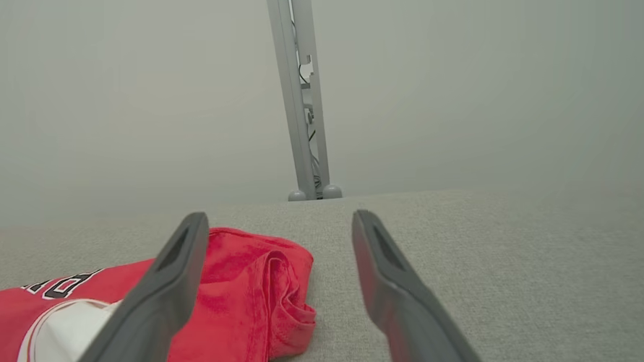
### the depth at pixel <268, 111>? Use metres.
0.669 metres

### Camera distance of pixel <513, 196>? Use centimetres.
40.7 centimetres

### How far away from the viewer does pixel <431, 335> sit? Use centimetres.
7.1 centimetres

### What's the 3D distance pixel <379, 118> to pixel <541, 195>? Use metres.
0.332 metres

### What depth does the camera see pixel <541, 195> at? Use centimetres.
40.5 centimetres

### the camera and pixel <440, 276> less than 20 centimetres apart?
No

